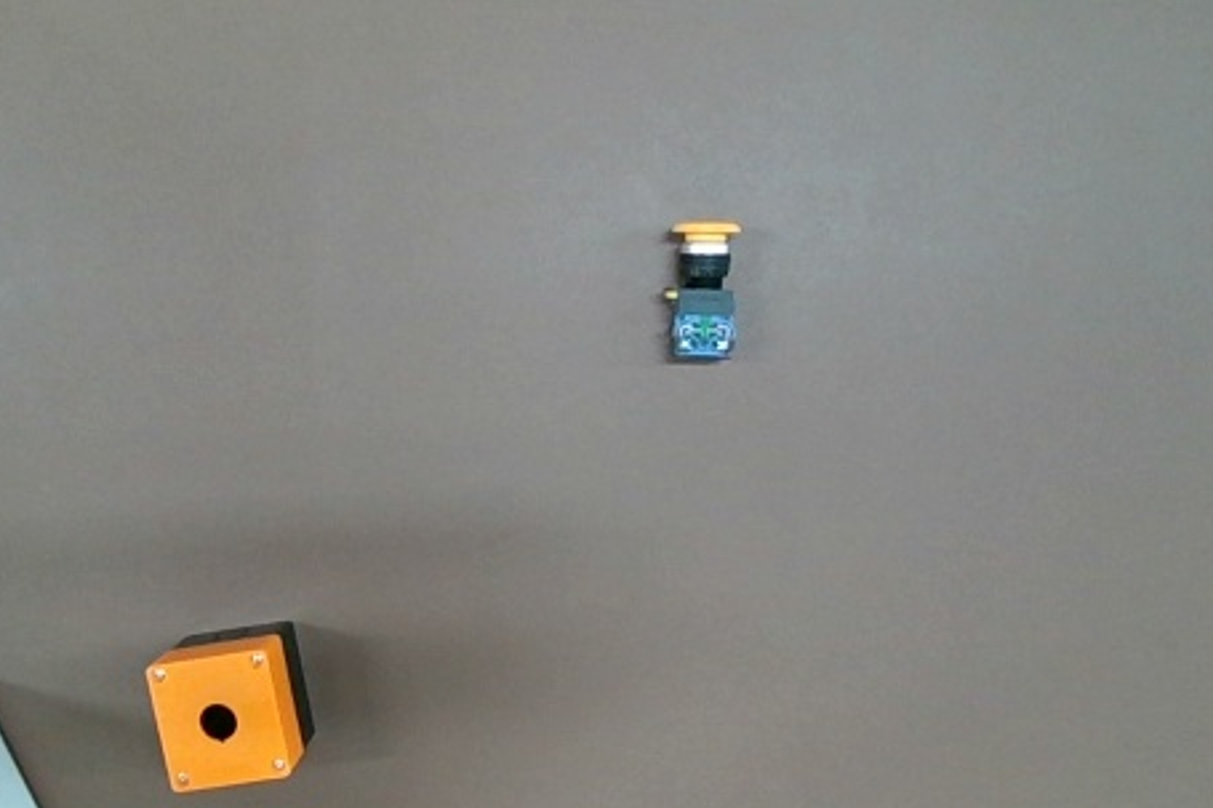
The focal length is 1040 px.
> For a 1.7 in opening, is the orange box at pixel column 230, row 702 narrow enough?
no
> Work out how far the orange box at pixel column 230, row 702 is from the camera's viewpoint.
58.7 cm
